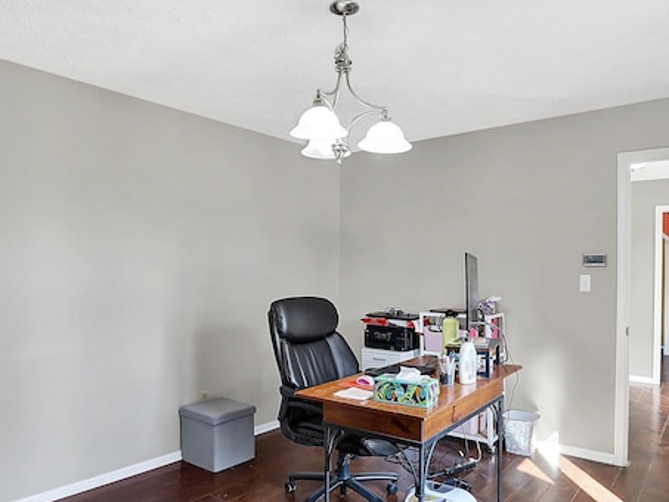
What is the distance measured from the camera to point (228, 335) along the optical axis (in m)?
3.92

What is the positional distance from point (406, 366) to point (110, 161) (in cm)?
221

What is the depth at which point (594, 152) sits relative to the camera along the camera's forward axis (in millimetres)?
3652

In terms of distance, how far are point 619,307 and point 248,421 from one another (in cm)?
267

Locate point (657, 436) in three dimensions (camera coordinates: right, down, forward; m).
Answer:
(2.57, 1.48, 4.08)

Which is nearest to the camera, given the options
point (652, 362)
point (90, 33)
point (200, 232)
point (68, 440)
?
point (90, 33)

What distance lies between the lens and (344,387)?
2.47 meters

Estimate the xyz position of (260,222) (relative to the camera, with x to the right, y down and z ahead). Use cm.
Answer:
(-61, -24, 422)

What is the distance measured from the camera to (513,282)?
3968mm

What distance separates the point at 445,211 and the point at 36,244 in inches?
119

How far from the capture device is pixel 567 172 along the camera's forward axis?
376cm

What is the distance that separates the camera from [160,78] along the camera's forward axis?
3.03 m

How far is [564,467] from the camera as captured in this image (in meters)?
3.44

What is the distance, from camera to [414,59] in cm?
278

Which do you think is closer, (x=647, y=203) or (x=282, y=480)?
(x=282, y=480)

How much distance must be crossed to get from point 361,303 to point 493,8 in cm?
302

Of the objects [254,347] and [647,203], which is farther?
[647,203]

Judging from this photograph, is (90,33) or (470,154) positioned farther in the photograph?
(470,154)

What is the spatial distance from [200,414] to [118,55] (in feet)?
7.36

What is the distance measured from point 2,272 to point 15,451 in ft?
3.22

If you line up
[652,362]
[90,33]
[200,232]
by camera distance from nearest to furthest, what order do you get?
[90,33]
[200,232]
[652,362]

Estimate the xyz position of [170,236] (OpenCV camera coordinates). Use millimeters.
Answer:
(-1146, -96, 3537)

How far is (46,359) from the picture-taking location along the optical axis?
287 cm
